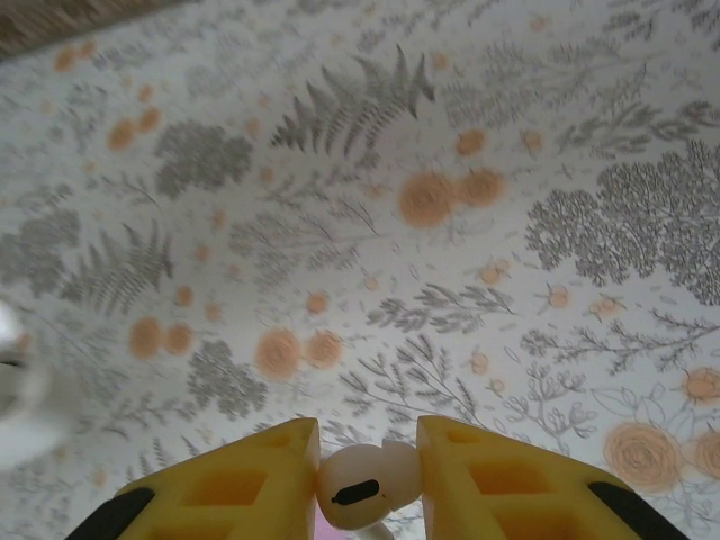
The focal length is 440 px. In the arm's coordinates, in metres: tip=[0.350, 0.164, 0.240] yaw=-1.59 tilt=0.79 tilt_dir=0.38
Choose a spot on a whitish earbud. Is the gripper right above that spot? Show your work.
Whitish earbud: pixel (358, 491)
Spot straight below the gripper: (368, 437)
Gap right in the picture ≈ 0.001 m
Gap up in the picture ≈ -0.009 m
Picture right, in the arm's axes = (cos(yaw), sin(yaw)) = (cos(-1.59), sin(-1.59)) = (-0.019, -1.000)
Picture up, in the arm's axes = (-sin(yaw), cos(yaw)) = (1.000, -0.019)
Move = gap right · picture right + gap up · picture up = 0.001 · (-0.019, -1.000) + (-0.009) · (1.000, -0.019) = (-0.009, -0.001) m
Target = tip + move = (0.350, 0.164) + (-0.009, -0.001) = (0.341, 0.163) m
Distance to move = √((-0.009)² + (-0.001)²) = 0.009 m
Lined up (within 0.02 m)? 0.009 < 0.02, so yes
